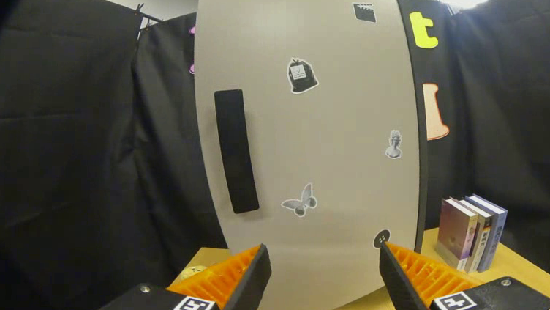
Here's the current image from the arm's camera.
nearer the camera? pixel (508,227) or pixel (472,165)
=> Pixel (508,227).
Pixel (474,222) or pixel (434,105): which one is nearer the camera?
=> Pixel (474,222).
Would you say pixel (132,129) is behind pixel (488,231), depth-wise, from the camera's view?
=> Yes.
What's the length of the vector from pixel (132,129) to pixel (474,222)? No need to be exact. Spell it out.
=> One hundred twenty-nine centimetres.
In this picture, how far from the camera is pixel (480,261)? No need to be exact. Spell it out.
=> Thirty-nine centimetres.
